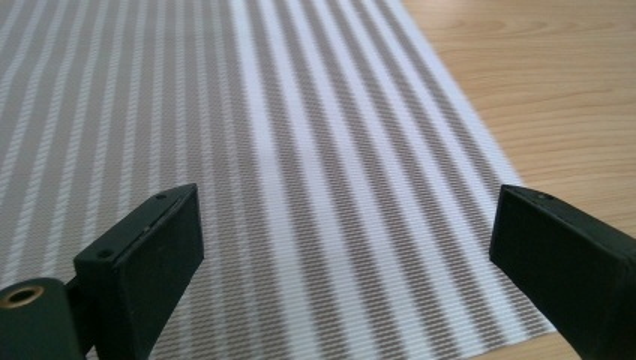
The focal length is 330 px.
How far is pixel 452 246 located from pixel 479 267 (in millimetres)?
15

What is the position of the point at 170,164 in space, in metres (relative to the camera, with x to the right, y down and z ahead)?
(-0.073, -0.008, 0.163)

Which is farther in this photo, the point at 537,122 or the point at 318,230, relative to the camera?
the point at 537,122

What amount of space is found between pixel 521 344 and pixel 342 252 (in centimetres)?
8.3

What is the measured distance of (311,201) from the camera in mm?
161

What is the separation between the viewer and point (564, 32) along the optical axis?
30.5 cm

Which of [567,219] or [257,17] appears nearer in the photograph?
[567,219]

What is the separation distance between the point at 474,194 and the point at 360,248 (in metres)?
0.075

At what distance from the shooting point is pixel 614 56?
29.3 cm

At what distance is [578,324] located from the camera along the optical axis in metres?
0.068

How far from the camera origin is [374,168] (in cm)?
17.8

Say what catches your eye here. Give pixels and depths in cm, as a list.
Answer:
- placemat (300, 150): 17.8 cm

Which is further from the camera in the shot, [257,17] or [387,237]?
[257,17]

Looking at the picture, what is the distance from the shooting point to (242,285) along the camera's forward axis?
5.29 inches

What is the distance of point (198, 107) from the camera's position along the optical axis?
18.6cm

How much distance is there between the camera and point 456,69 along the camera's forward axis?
0.798ft

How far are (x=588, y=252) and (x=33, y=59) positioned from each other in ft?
0.877

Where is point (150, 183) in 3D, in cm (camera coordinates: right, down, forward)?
(-8.0, 0.2, 15.5)
